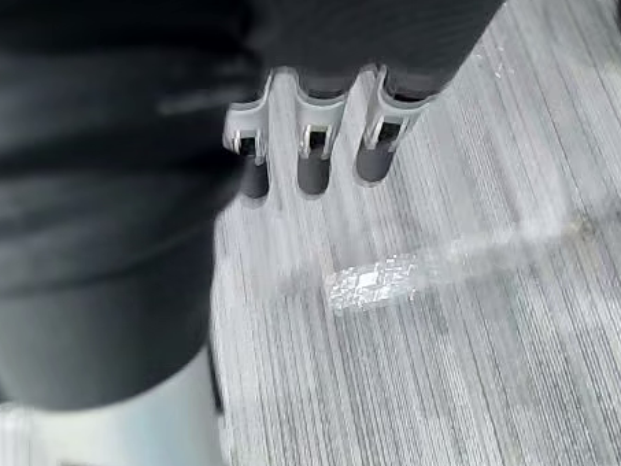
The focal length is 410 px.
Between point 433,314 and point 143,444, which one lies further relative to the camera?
point 433,314

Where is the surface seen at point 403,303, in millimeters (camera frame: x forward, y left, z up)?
(587, -128, -97)

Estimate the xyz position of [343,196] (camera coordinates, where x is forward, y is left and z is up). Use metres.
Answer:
(0.648, -0.050, 0.057)

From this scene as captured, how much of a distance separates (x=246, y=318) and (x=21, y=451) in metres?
0.693

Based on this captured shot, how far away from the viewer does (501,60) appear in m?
0.570

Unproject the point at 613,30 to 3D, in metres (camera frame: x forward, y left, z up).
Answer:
(0.516, -0.371, 0.249)

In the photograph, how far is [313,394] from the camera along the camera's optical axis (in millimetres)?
628

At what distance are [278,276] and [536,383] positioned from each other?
0.374 m

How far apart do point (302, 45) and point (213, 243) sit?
0.038 metres

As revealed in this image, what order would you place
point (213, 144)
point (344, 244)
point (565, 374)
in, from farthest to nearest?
1. point (344, 244)
2. point (565, 374)
3. point (213, 144)

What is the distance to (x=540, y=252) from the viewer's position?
1.716 ft

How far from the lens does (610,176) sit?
0.502 meters

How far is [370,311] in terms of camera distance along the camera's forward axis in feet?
1.985

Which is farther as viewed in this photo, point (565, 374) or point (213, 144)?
point (565, 374)

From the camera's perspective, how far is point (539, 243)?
0.525 m

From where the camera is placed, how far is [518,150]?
21.55 inches

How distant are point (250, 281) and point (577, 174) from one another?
1.605 ft

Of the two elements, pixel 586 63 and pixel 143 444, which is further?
pixel 586 63

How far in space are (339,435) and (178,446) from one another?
594 mm

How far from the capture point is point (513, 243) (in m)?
0.537

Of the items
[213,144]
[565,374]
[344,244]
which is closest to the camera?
[213,144]

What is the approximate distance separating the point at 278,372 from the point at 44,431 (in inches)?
24.59

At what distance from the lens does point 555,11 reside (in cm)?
54.8
